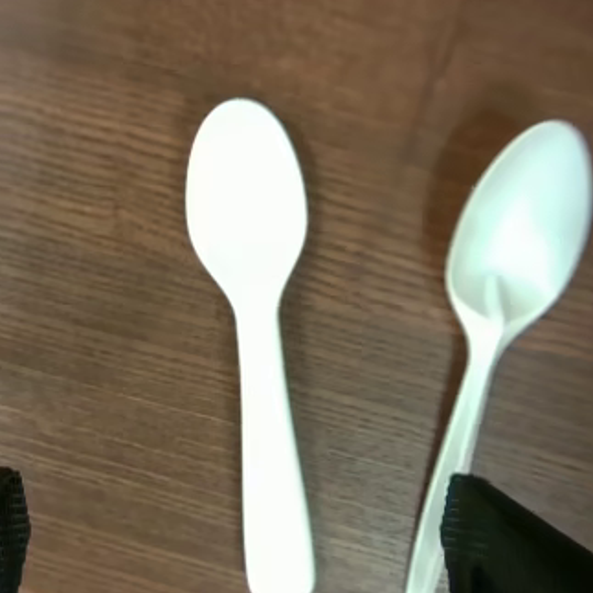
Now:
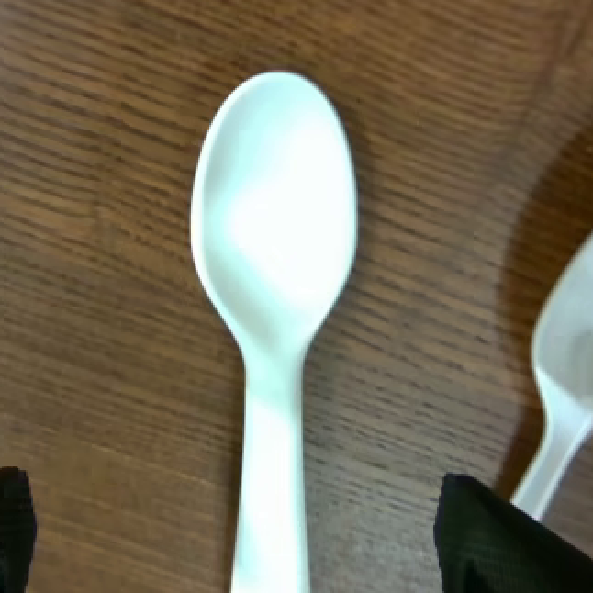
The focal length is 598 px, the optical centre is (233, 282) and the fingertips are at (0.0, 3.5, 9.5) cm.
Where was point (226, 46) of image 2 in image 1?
[201, 87]
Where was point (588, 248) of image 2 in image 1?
[469, 206]
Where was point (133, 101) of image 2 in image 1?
[137, 131]
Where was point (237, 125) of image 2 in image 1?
[212, 139]
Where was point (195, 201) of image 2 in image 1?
[187, 200]
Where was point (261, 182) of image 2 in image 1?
[233, 178]
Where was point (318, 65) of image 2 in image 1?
[267, 94]
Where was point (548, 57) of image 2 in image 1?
[427, 75]
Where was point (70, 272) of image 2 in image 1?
[101, 260]
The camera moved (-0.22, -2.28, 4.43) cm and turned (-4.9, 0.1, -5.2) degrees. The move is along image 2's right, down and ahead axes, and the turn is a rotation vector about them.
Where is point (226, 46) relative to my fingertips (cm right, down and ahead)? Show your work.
Match in image 1: (201, 87)
Lens distortion: small, but the shift is too small to rely on once the turn is undone
Estimated depth: about 11.7 cm
Right of the camera = (x - centre x) * depth / focal length = (226 - 233) * 11.7 / 598 = -0.1 cm
Down from the camera = (y - centre y) * depth / focal length = (46 - 282) * 11.7 / 598 = -4.6 cm
Offset = (right, down, depth) - fingertips = (-0.1, -4.6, 11.7) - (0.0, 3.5, 9.5) = (-0.1, -8.1, 2.2) cm
Would closing now pinch that exact spot? no
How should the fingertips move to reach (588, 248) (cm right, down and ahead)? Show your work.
Match in image 1: (469, 206)
Lens distortion: small
With the camera's turn undone = (469, 206) rotated by (4.9, -0.1, 5.2) degrees = (479, 176)
Shift in x = 479 - 588 = -109 px
Pixels from centre = 479 - 233 = 246 px
Depth = (focal length * move right - pixels from centre * move ahead) / shift = (598 * (-0.22) - 246 * 4.43) / (-109) = (-131.56 - 1089.78) / (-109) = -1221.34 / (-109) = 11.2 cm
Right of the camera = (x - centre x) * depth / focal length = (588 - 233) * 11.2 / 598 = 6.6 cm
Down from the camera = (y - centre y) * depth / focal length = (248 - 282) * 11.2 / 598 = -0.6 cm
Offset = (right, down, depth) - fingertips = (6.6, -0.6, 11.2) - (0.0, 3.5, 9.5) = (6.6, -4.1, 1.7) cm
Would closing now pinch that exact spot? no
